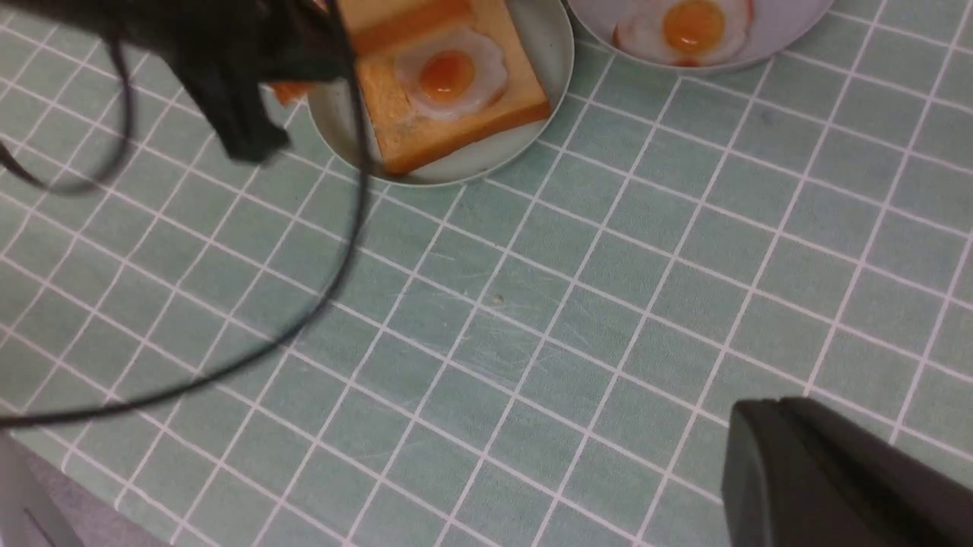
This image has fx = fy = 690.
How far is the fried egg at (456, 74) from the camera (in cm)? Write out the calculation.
Physical span ≈ 6.9 cm
Edges: (406, 93), (503, 57)
Span in the image = √((503 - 406)² + (93 - 57)²) = 103 px
Depth = focal length × physical span / span in the image = 690 × 6.9 / 103 = 46.2 cm
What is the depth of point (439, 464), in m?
0.407
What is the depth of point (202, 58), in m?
0.282
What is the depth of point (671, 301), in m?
0.416
